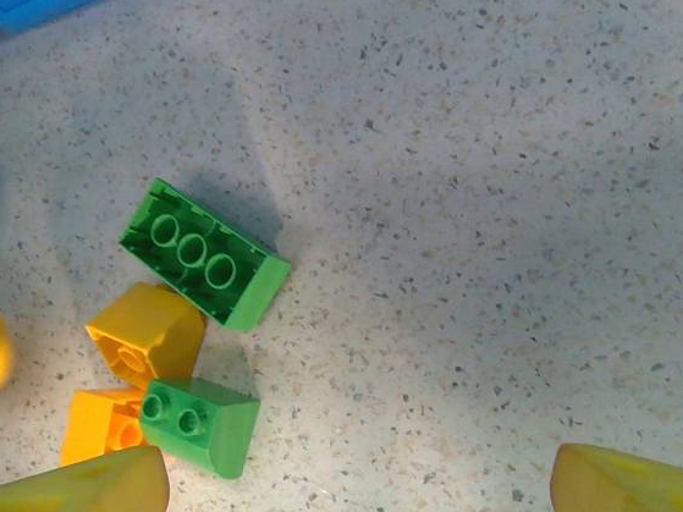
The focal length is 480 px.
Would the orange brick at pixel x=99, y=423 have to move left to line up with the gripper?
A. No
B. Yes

A

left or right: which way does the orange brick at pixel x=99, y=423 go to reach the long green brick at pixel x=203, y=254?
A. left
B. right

B

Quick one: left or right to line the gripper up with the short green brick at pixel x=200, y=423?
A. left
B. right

A

